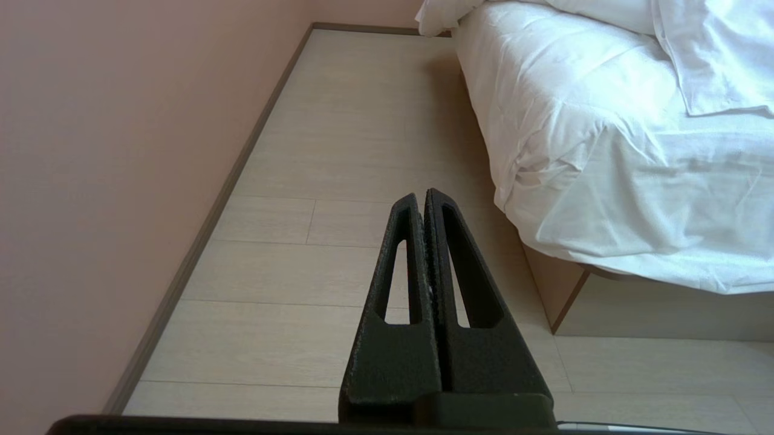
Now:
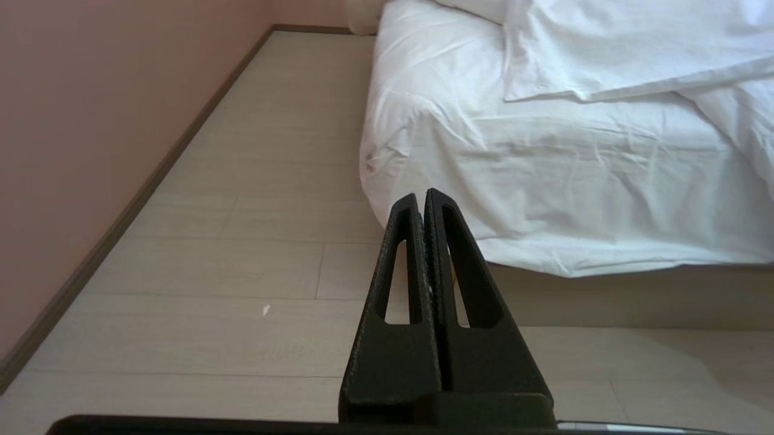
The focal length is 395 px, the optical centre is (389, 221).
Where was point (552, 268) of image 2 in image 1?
[710, 285]
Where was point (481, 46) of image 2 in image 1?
[639, 56]
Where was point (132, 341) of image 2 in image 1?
[242, 351]
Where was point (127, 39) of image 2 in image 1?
[215, 39]
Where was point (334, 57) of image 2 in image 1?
[380, 57]
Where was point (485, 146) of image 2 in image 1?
[666, 162]
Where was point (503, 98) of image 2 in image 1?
[686, 112]
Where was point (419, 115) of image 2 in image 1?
[603, 129]
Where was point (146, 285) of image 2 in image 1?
[243, 292]
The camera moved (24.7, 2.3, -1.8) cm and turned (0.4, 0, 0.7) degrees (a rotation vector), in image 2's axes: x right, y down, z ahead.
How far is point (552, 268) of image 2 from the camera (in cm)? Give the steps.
Match in image 1: (710, 285)
Lens distortion: small
With the camera's turn undone = (710, 285) rotated by (-0.4, 0, -0.7) degrees = (711, 284)
Shift in x = 711 - 552 = 159 px
Pixels from centre = 711 - 389 = 322 px
Depth = (focal length * move right - pixels from centre * move ahead) / shift = (395 * 24.7 - 322 * (-1.8)) / 159 = (9756.5 - (-579.6)) / 159 = 10336.1 / 159 = 65.0 cm
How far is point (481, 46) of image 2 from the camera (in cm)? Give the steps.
Match in image 1: (639, 56)
Lens distortion: small
With the camera's turn undone = (639, 56) rotated by (-0.4, 0, -0.7) degrees = (636, 56)
Shift in x = 636 - 481 = 155 px
Pixels from centre = 636 - 389 = 247 px
Depth = (focal length * move right - pixels from centre * move ahead) / shift = (395 * 24.7 - 247 * (-1.8)) / 155 = (9756.5 - (-444.6)) / 155 = 10201.1 / 155 = 65.8 cm
